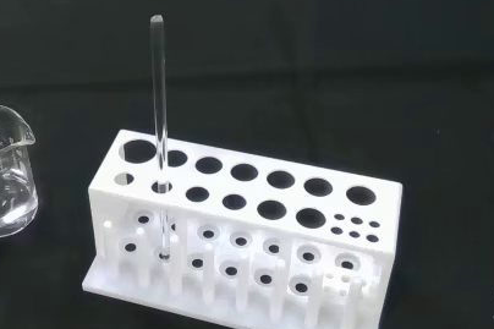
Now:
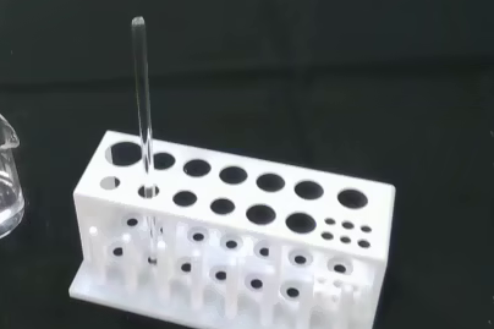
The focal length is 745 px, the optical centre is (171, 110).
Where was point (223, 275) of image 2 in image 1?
[233, 271]
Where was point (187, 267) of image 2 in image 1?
[198, 262]
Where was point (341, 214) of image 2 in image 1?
[350, 210]
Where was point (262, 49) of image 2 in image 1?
[269, 54]
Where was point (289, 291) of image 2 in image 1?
[297, 286]
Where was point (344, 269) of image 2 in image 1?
[351, 266]
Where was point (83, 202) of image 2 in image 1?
[98, 197]
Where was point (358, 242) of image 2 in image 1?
[367, 237]
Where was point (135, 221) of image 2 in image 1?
[146, 219]
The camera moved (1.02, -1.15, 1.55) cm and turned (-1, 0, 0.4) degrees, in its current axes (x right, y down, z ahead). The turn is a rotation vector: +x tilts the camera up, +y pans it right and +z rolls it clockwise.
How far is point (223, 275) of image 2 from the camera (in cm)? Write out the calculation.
Same point in image 1: (233, 271)
Lens distortion: small
With the camera's turn undone = (233, 271) rotated by (1, 0, -0.4) degrees = (234, 257)
Parallax in y = 257 - 275 = -18 px
Pixels from centre = 257 - 110 = 147 px
Depth = (focal length * move down - pixels from centre * move ahead) / parallax = (745 * (-1.15) - 147 * 1.55) / (-18) = (-856.75 - 227.85) / (-18) = -1084.6 / (-18) = 60.3 cm
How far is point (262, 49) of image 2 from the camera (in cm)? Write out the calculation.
Same point in image 1: (269, 54)
Lens distortion: small
With the camera's turn undone = (269, 54) rotated by (1, 0, -0.4) degrees = (269, 40)
Parallax in y = 40 - 49 = -9 px, too small to triangulate
Depth by eye ≈ 82.4 cm
